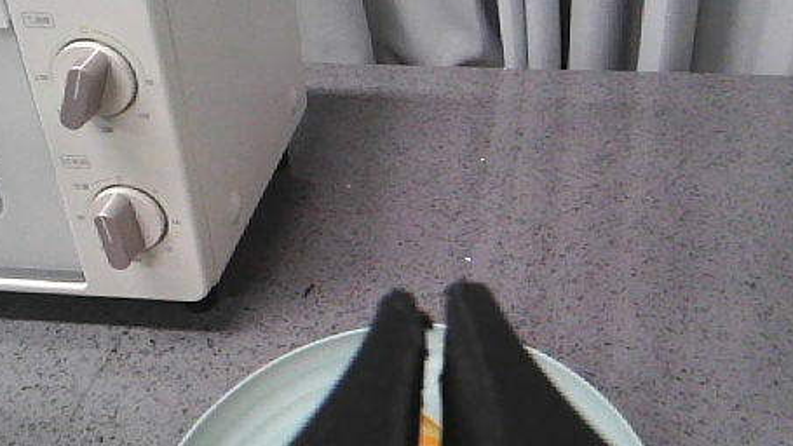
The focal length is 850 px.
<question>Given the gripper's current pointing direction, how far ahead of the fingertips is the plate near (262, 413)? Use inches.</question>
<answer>8.5 in along the approach axis.</answer>
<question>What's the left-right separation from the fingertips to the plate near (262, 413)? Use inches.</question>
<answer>Roughly 3.1 in left.</answer>
